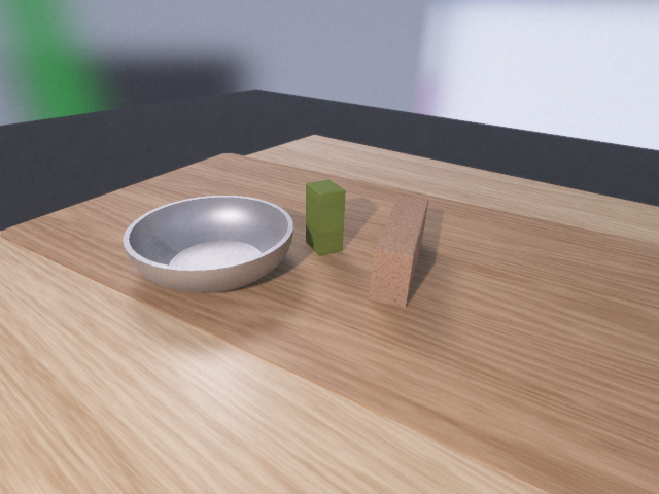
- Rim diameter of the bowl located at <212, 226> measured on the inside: 4.1 inches
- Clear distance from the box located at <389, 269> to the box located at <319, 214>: 1.3 inches
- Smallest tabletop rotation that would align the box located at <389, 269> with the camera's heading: 17 degrees
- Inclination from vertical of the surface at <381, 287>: 0 degrees
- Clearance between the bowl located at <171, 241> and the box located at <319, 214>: 0.7 inches
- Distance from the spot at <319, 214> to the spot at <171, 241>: 4.5 inches
